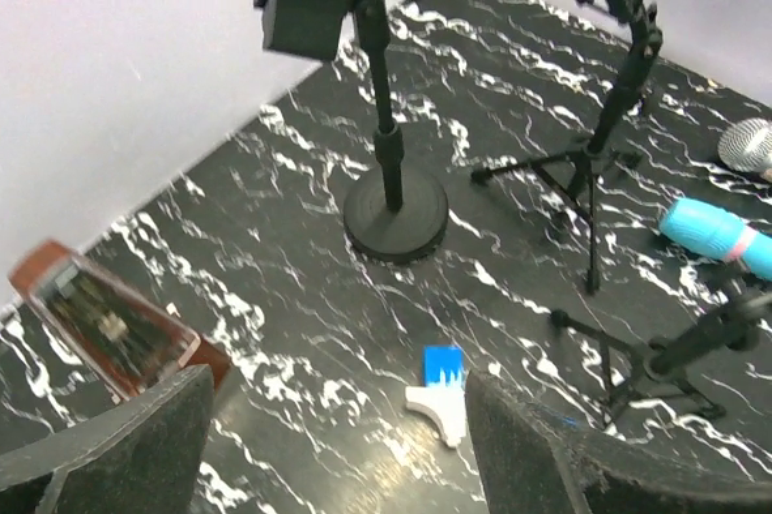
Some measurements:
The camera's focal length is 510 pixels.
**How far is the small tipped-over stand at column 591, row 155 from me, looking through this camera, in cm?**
~45.6 cm.

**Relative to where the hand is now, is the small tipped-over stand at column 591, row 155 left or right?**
Right.

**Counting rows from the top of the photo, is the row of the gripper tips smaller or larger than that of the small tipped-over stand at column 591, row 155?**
Larger.

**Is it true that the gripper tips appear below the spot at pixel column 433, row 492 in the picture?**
No.

